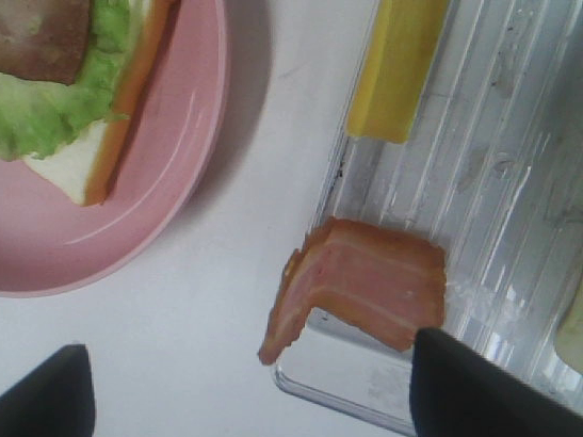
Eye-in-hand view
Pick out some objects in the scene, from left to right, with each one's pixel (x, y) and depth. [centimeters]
- white bread slice: [83, 168]; 23.2 cm
- cooked bacon slice: [389, 285]; 22.4 cm
- yellow block: [406, 33]; 18.2 cm
- clear plastic tray: [489, 171]; 21.9 cm
- pale yellow food piece: [568, 345]; 21.3 cm

